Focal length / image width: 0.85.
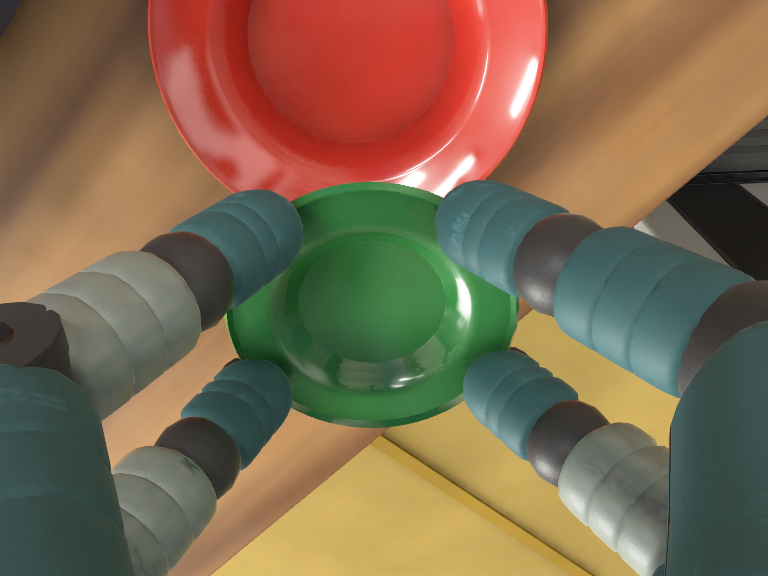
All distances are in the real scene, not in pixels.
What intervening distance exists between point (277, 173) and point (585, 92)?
0.335ft

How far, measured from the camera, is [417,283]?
0.444ft

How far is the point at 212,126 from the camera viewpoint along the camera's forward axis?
0.194 metres

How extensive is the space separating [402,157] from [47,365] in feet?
0.488

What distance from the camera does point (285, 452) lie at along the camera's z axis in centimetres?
29.0

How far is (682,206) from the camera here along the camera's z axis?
2.717 feet

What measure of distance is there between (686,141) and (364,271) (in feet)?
0.473

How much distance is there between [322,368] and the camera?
14.3 cm

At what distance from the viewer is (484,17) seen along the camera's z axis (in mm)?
183

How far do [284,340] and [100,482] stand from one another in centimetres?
7.7

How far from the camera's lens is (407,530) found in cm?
162.7

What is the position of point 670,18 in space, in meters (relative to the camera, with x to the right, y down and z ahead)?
(0.087, -0.082, 0.200)

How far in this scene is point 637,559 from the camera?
3.90 inches

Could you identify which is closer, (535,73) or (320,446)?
(535,73)

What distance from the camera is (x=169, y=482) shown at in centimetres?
10.6

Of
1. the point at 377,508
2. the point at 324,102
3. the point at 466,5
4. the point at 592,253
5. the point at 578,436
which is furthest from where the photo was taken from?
the point at 377,508

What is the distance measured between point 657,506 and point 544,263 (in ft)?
0.132

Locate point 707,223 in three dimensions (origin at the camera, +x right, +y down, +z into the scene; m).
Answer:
(0.387, -0.077, 0.784)

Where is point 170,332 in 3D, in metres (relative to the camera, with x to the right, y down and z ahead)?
(-0.029, 0.006, 0.089)

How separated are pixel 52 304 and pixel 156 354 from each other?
0.046 feet

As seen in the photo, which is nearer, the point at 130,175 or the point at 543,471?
the point at 543,471

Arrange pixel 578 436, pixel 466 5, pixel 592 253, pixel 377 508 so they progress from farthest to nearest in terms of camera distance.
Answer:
1. pixel 377 508
2. pixel 466 5
3. pixel 578 436
4. pixel 592 253

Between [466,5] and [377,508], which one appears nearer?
[466,5]
